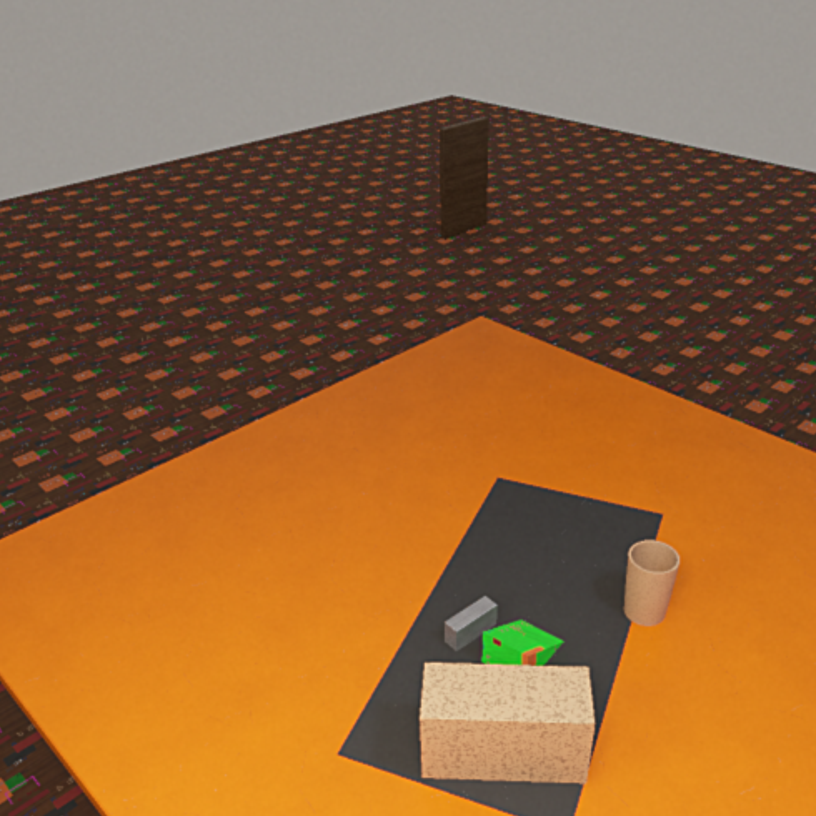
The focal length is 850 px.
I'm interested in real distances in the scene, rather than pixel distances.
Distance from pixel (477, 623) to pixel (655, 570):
21.1 cm
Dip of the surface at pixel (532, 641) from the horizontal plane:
31°
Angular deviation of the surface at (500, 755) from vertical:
0°
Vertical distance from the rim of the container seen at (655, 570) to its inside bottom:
7.9 cm
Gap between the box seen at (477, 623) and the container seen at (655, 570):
14.4 cm
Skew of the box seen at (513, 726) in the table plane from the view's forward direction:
84°
